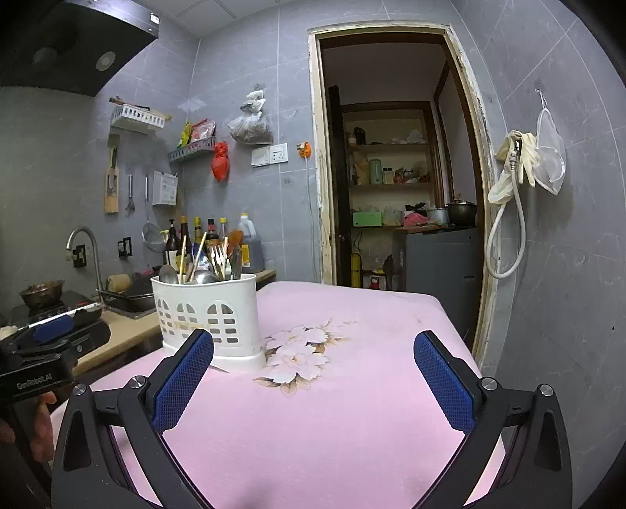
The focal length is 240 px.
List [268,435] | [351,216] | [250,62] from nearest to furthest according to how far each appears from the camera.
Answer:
1. [268,435]
2. [250,62]
3. [351,216]

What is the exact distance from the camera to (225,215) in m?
1.07

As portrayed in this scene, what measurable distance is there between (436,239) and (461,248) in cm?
16.8

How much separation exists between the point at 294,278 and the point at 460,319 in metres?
0.99

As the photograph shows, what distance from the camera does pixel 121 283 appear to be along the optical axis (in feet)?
2.32

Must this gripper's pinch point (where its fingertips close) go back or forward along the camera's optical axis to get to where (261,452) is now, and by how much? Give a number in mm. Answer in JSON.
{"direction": "forward", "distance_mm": 31}

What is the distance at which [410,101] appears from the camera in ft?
5.68

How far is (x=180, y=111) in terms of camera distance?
3.303 feet

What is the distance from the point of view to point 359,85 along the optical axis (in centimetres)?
181.2

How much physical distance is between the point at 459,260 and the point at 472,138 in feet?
2.17

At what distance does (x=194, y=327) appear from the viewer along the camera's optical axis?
0.29m

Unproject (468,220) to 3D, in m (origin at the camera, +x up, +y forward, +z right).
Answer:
(0.235, 1.135, 0.895)

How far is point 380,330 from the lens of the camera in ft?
1.30

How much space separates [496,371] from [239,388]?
45.49 inches

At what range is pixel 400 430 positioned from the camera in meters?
0.17

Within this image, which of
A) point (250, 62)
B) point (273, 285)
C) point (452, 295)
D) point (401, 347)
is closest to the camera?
point (401, 347)

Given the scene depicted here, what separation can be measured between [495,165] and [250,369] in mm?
1069

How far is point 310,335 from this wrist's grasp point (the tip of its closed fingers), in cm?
28.5

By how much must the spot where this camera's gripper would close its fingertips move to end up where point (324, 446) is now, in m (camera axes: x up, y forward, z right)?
(-0.128, 0.039, 0.012)

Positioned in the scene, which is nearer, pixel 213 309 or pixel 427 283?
pixel 213 309

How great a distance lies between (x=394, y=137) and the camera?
6.411ft

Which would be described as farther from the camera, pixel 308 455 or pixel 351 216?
pixel 351 216

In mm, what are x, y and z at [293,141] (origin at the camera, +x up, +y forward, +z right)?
(510, 931, -71)

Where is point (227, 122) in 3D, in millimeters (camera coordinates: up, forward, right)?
(688, 999, -413)

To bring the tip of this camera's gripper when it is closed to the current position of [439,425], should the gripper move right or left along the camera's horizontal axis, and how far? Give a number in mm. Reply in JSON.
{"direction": "right", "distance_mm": 123}

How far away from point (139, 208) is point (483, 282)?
60.85 inches

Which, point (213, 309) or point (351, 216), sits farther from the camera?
point (351, 216)
